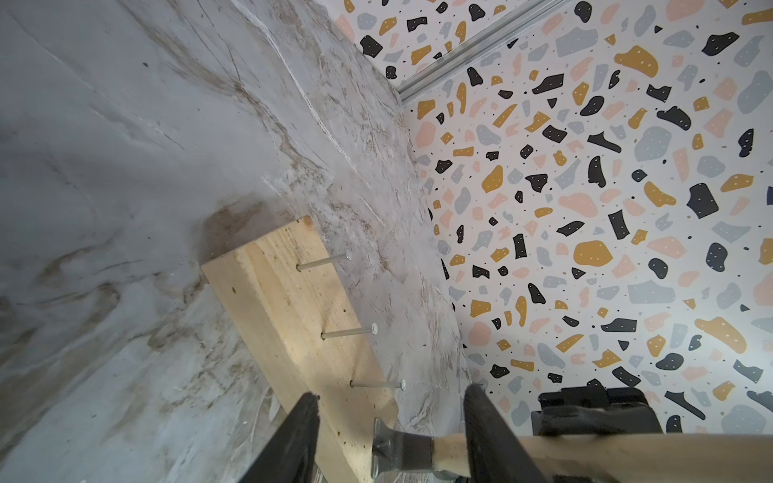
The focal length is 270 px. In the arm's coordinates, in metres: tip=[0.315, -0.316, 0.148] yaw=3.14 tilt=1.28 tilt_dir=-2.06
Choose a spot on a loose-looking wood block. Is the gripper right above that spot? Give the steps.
Loose-looking wood block: pixel (284, 301)
Going straight down, the gripper lands at: (190, 414)
Error right in the picture ~ 0.020 m
Error up in the picture ~ 0.062 m
Picture right, in the arm's axes = (cos(yaw), sin(yaw)) = (cos(3.14), sin(3.14)) = (-1.000, 0.002)
Picture up, in the arm's axes = (-sin(yaw), cos(yaw)) = (-0.002, -1.000)
Move = error right * picture right + error up * picture up = 0.020 * (-1.000, 0.002) + 0.062 * (-0.002, -1.000) = (-0.020, -0.062) m
Target = tip + move = (0.315, -0.316) + (-0.020, -0.062) = (0.295, -0.378) m
Length of the move = sqrt((-0.020)**2 + (-0.062)**2) = 0.065 m
Lined up (within 0.02 m)? 0.065 >= 0.02, so no
